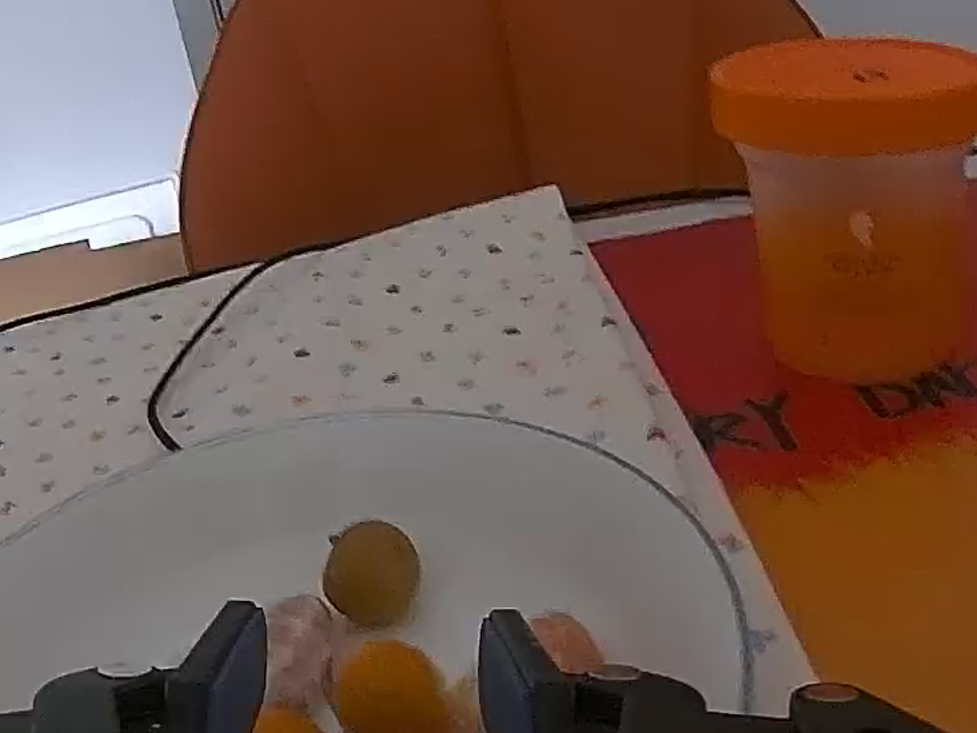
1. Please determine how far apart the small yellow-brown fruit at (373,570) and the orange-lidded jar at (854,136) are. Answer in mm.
~196 mm
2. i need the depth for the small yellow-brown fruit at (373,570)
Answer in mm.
~251 mm
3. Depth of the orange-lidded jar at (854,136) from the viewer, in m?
~0.277 m
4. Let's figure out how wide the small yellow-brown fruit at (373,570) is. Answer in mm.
~25 mm
